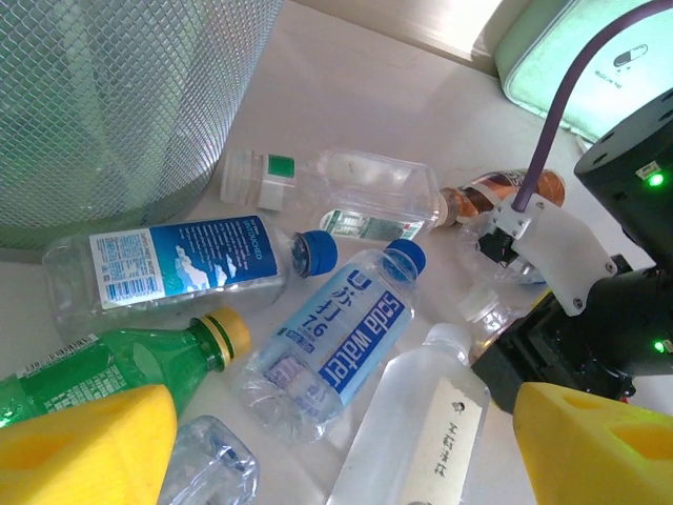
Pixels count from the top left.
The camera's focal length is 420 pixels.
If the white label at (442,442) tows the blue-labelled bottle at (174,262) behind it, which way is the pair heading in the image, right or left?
right

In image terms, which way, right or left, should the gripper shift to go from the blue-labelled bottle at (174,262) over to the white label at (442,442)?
right

